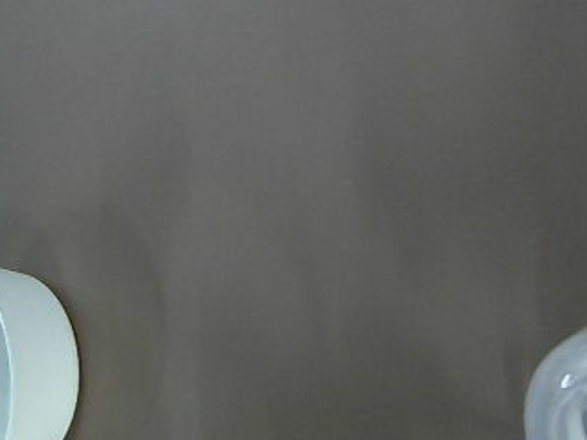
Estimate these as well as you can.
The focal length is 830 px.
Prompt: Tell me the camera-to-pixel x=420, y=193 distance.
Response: 0.298 m

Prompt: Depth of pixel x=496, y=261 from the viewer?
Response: 0.280 m

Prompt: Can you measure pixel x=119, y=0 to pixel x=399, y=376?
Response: 0.230 m

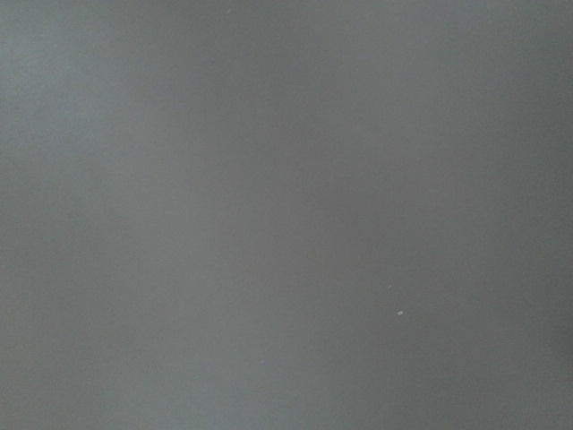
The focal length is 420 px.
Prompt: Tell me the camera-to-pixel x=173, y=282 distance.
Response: 0.406 m

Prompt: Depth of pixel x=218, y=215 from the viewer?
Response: 0.397 m

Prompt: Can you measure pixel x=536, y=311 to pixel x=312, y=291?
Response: 0.196 m

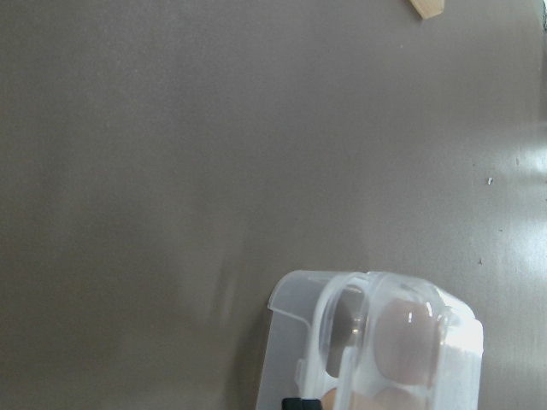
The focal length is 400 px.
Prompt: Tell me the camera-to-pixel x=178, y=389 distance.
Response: 0.155 m

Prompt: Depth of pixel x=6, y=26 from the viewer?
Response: 0.118 m

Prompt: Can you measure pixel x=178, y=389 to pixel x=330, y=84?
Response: 0.176 m

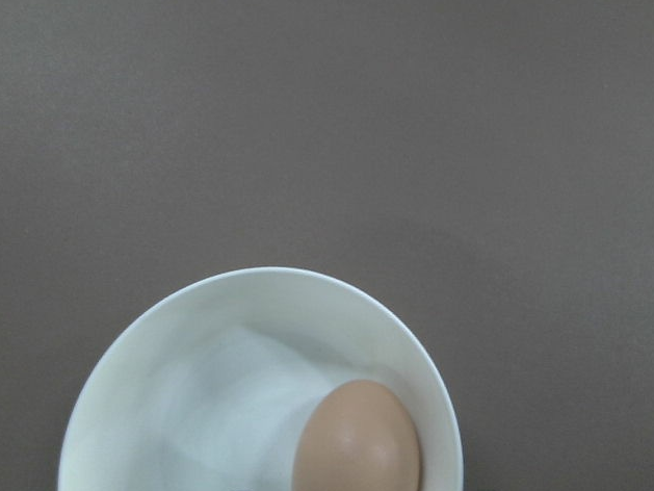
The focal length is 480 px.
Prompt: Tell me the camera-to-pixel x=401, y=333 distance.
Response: 0.158 m

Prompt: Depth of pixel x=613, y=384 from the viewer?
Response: 0.200 m

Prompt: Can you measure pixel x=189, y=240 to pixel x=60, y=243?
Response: 0.053 m

